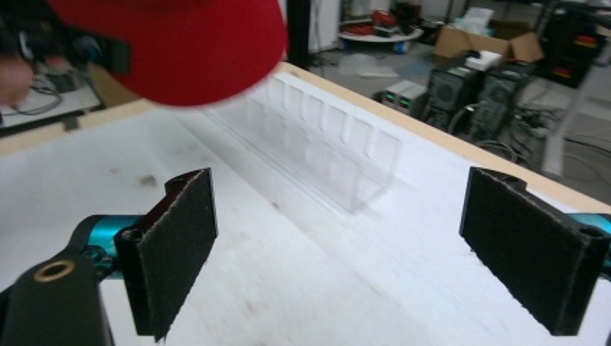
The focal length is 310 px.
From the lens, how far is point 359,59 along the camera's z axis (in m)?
2.607

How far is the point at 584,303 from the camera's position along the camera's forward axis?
0.213 ft

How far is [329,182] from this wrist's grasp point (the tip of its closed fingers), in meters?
0.226

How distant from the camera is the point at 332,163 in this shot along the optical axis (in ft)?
1.040

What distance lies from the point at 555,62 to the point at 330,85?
2.476m

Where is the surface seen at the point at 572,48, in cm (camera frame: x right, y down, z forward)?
(184.3, -85.6, 214.5)

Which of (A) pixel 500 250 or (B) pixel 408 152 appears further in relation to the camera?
(B) pixel 408 152

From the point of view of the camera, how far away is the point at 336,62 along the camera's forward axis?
2559 mm

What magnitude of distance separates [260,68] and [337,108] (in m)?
0.147

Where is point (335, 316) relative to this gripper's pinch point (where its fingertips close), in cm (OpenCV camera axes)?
(1.5, 10.7, 13.5)

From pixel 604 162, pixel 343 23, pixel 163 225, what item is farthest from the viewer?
pixel 343 23

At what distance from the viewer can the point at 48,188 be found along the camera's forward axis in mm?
358

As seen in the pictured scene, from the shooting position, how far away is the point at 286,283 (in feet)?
0.875

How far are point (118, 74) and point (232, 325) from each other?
0.680 feet

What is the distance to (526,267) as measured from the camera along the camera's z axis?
3.00 inches

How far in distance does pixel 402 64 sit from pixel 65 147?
2560 mm

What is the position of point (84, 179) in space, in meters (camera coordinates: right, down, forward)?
(-0.264, 0.008, 0.371)

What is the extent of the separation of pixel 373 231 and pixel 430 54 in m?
2.874

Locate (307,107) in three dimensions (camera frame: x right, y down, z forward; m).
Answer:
(0.003, -0.087, 0.420)

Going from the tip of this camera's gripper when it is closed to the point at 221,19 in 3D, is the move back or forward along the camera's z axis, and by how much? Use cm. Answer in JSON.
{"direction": "forward", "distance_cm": 10.9}

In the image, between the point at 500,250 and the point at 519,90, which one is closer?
the point at 500,250

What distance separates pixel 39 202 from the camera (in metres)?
0.340

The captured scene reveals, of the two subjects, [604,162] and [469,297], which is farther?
[604,162]

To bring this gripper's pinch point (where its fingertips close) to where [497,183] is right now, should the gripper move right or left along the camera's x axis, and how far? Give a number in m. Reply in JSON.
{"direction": "right", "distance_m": 0.045}

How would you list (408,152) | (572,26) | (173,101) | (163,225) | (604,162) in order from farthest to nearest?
(572,26), (604,162), (408,152), (173,101), (163,225)

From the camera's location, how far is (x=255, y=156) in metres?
0.410

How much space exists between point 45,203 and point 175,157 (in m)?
0.143
